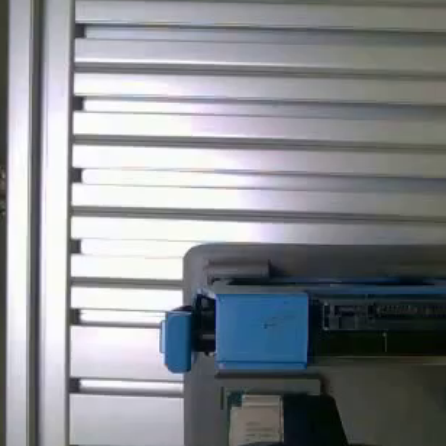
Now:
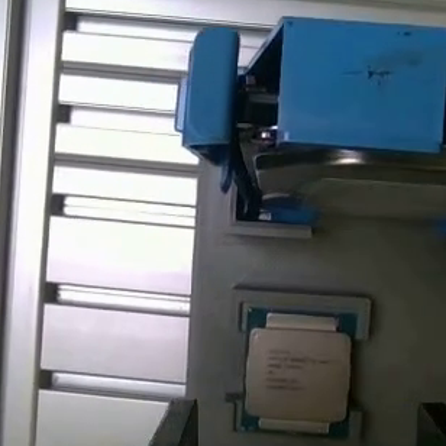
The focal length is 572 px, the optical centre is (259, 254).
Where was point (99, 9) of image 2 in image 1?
[99, 165]
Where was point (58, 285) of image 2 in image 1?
[80, 379]
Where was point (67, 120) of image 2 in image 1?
[79, 251]
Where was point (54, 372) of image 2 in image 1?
out of view
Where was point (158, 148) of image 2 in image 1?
[154, 270]
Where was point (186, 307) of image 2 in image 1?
[180, 389]
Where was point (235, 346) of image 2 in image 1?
[220, 420]
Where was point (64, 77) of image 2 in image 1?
[75, 218]
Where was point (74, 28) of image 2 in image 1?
[80, 179]
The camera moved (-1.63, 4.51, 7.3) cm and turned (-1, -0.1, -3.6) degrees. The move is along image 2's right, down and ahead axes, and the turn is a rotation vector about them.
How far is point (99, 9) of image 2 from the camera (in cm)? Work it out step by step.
Match in image 1: (99, 165)
Lens distortion: small
Without the rotation = (99, 165) rotated by (1, 0.1, 3.6) degrees = (106, 145)
Parallax in y = 145 - 9 = 136 px
Pixels from centre = 145 - 254 = -109 px
Depth = (focal length × move down - pixels from centre × move ahead) / parallax = (572 × 4.51 - (-109) × 7.3) / 136 = (2579.72 - (-795.7)) / 136 = 3375.42 / 136 = 24.8 cm
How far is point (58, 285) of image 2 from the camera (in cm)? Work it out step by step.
Match in image 1: (80, 379)
Lens distortion: small
Without the rotation = (80, 379) rotated by (1, 0.1, 3.6) degrees = (75, 357)
Parallax in y = 357 - 285 = 72 px
Pixels from centre = 357 - 254 = 103 px
Depth = (focal length × move down - pixels from centre × move ahead) / parallax = (572 × 4.51 - 103 × 7.3) / 72 = (2579.72 - 751.9) / 72 = 1827.82 / 72 = 25.4 cm
